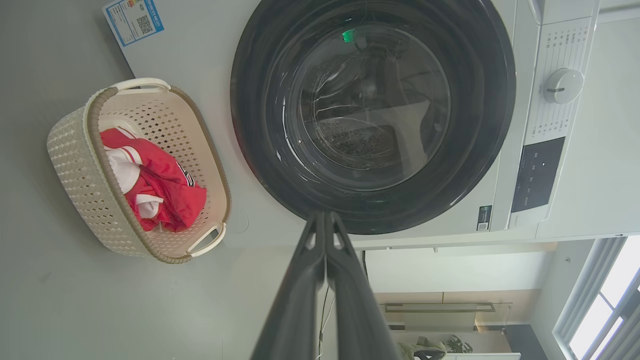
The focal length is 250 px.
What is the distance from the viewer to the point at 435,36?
14.65 inches

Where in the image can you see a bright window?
(610, 300)

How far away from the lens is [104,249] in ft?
1.438

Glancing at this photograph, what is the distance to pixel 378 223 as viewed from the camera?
49.5 cm

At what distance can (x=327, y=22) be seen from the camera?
1.234 feet

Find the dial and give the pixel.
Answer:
(563,86)

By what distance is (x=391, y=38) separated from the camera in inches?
15.12
